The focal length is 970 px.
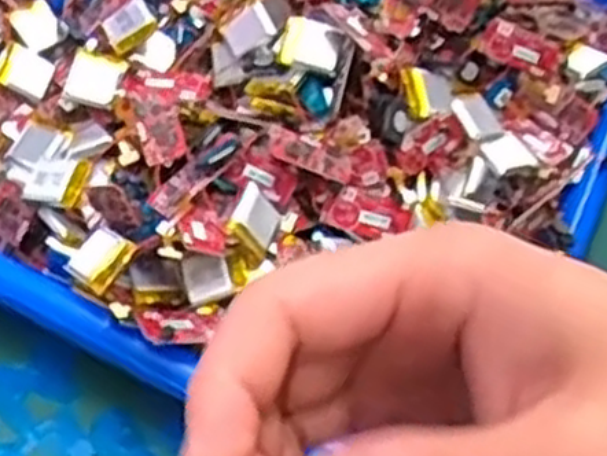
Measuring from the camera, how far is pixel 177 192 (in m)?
0.32

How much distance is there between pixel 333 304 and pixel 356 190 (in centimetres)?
13.4

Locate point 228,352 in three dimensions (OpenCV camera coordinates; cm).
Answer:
(-1.5, 2.5, 19.4)

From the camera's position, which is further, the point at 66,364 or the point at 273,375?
the point at 66,364

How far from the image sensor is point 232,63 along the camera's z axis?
35.5 cm

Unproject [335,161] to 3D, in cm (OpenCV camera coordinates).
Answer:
(1.1, -2.2, 32.7)

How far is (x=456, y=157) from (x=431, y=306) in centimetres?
16.2

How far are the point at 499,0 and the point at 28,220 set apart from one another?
0.660ft

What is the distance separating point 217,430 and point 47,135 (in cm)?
19.1

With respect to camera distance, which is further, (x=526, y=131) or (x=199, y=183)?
(x=526, y=131)

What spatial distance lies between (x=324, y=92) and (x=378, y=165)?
3.7 cm

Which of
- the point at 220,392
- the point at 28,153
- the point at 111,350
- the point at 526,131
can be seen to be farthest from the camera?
the point at 526,131

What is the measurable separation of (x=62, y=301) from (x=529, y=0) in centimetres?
23.0

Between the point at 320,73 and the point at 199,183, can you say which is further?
the point at 320,73

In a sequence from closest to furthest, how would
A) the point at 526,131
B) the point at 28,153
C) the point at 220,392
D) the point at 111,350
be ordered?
the point at 220,392, the point at 111,350, the point at 28,153, the point at 526,131

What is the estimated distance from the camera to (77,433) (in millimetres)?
318

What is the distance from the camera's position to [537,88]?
379 millimetres

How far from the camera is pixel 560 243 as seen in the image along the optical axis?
1.162ft

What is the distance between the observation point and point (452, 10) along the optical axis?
0.36 metres

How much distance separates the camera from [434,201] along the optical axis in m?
0.35

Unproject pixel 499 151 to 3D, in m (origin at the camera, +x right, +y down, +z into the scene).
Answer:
(0.071, -0.028, 0.363)

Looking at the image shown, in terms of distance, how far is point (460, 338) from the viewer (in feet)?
0.67

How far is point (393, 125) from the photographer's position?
330 millimetres
